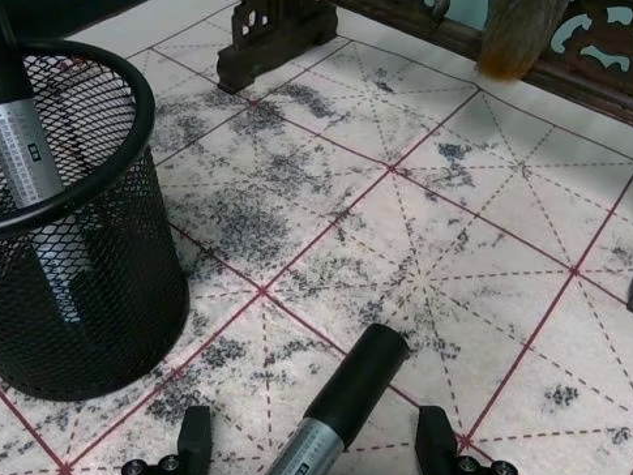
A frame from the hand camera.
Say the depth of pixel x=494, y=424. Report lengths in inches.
Approx. 7.4 inches
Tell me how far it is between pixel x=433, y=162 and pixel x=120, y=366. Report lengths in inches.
Approx. 7.4 inches
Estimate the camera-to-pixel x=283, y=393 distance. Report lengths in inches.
Approx. 7.5 inches
